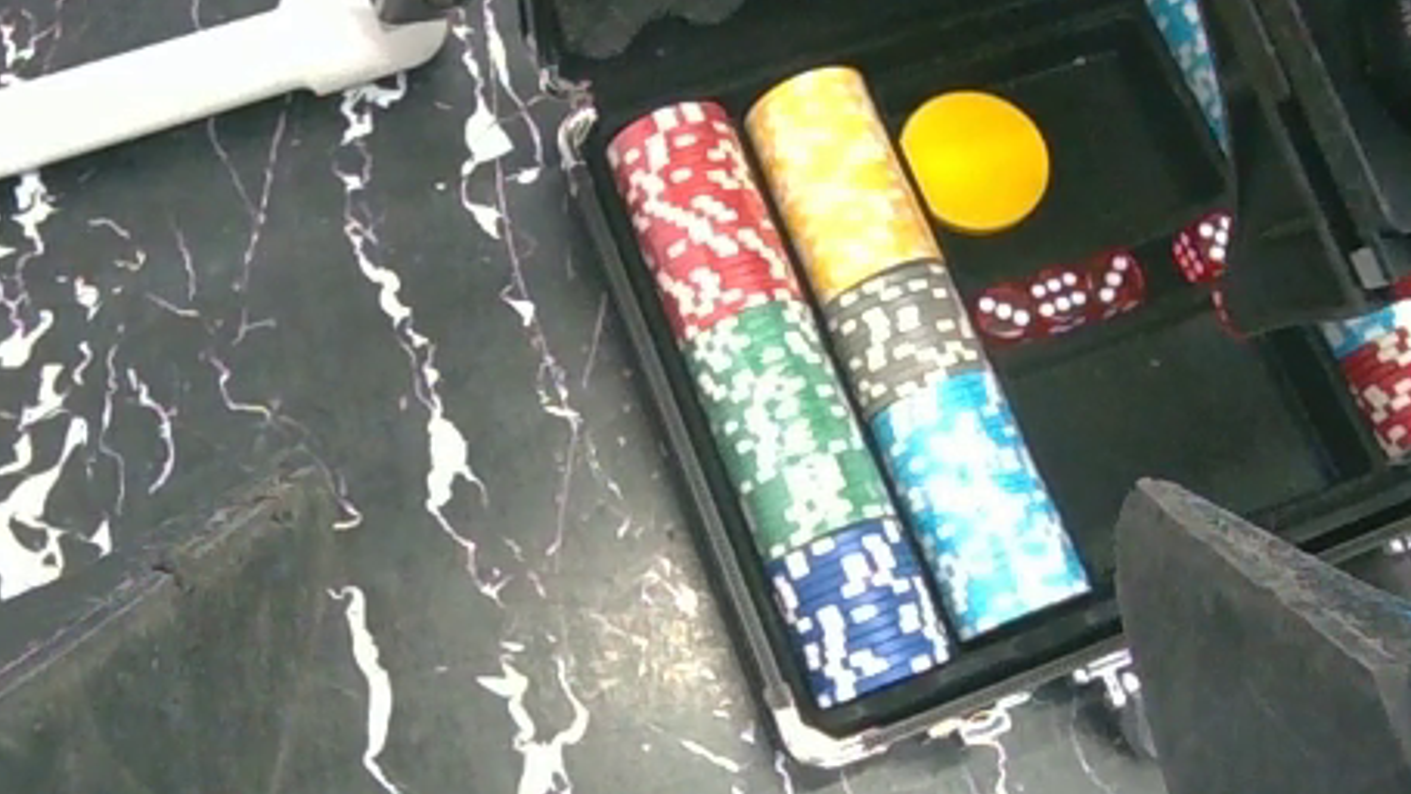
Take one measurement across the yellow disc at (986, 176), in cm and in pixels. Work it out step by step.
Physical size ≈ 4.9 cm
Edge pixels: (951, 95), (1009, 229)
Apparent size = √((1009 − 951)² + (229 − 95)²) = 146 px
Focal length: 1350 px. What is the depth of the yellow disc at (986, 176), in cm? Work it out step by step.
Distance = focal length × physical size / apparent size = 1350 × 4.9 / 146 = 45.3 cm
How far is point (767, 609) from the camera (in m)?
0.362
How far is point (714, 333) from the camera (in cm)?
37.6
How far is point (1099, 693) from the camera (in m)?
0.388
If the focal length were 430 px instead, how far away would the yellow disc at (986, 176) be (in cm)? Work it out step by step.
Distance = focal length × physical size / apparent size = 430 × 4.9 / 146 = 14.4 cm
